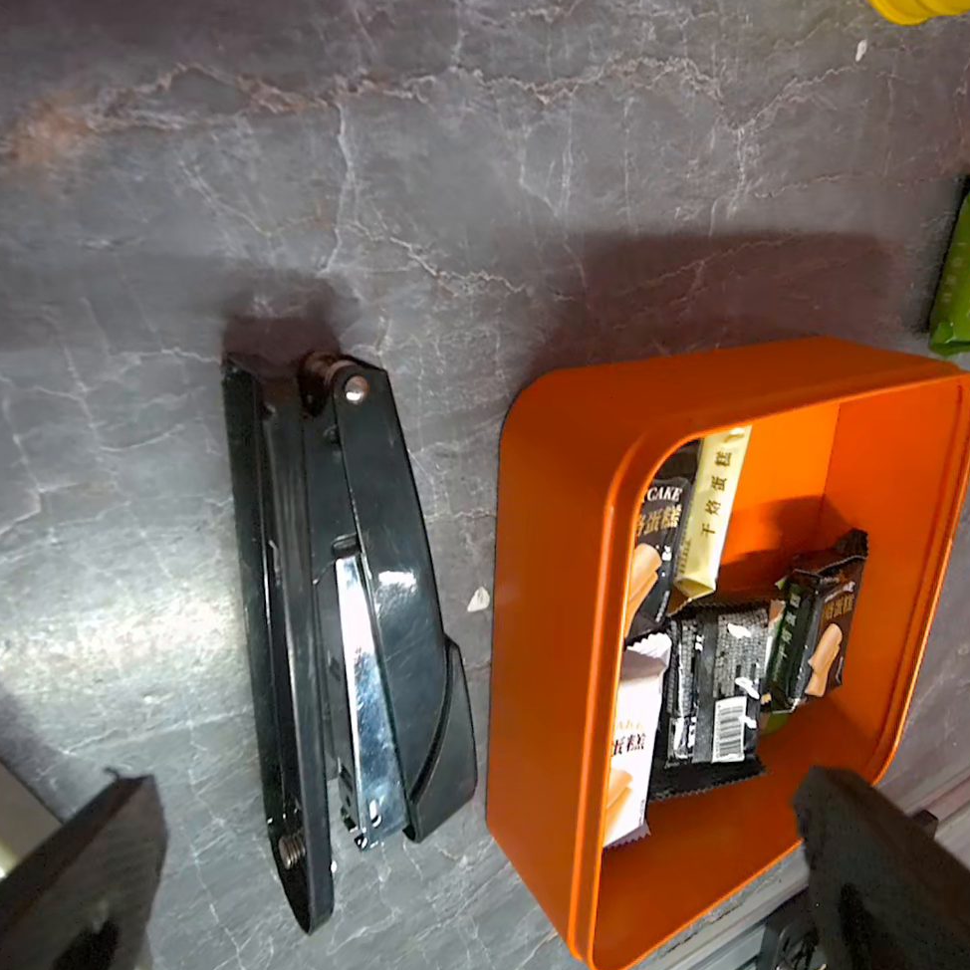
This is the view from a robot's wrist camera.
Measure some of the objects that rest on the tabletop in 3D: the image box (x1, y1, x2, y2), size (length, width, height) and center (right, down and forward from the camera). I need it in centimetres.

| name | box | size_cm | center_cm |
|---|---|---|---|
| black stapler | [224, 354, 477, 932] | [13.9, 5.6, 3.6] | [-3.4, 3.3, 18.8] |

